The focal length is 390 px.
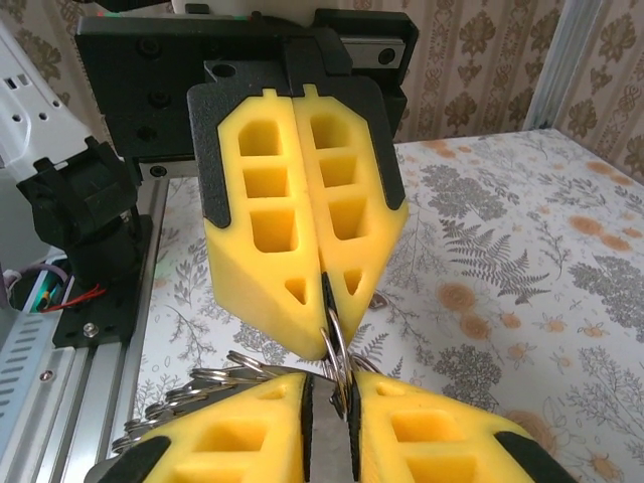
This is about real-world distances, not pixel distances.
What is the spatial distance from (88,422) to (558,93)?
0.903m

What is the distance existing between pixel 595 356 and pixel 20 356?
53.8 centimetres

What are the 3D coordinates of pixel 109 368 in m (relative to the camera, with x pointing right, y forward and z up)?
(-0.198, 0.356, -0.117)

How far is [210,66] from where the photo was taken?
104 mm

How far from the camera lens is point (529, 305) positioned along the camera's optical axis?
0.410m

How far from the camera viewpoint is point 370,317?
40.0 cm

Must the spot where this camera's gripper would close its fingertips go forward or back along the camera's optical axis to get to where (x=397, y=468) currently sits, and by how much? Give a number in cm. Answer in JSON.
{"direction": "back", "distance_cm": 3.8}

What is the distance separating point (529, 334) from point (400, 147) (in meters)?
0.401

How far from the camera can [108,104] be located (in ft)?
0.369

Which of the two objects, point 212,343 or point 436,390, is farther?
point 212,343

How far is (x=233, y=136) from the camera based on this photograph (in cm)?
9.5

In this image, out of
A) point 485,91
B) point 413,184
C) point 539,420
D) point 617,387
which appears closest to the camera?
point 539,420

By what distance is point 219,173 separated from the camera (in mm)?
91

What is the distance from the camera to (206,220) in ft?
0.289

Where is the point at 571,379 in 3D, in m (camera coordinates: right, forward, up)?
(0.218, 0.345, -0.123)

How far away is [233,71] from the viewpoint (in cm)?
10.5

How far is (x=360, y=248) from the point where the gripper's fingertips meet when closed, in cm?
3.5

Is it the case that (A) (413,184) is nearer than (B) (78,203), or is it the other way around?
(B) (78,203)

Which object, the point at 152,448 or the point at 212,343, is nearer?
the point at 152,448

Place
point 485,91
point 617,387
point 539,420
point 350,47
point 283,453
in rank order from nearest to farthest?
point 283,453
point 350,47
point 539,420
point 617,387
point 485,91

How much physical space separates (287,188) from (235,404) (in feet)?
0.164

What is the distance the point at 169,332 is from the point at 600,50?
81.3 cm

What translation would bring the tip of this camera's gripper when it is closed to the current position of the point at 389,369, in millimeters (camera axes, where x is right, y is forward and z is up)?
(57, 261, -80)

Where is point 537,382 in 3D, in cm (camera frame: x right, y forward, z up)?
(18.8, 34.3, -12.5)

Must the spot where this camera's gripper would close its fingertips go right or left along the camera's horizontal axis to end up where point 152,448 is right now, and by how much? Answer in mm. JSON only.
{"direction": "left", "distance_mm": 28}

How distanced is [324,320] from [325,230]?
0.069 feet

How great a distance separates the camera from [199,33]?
0.341ft
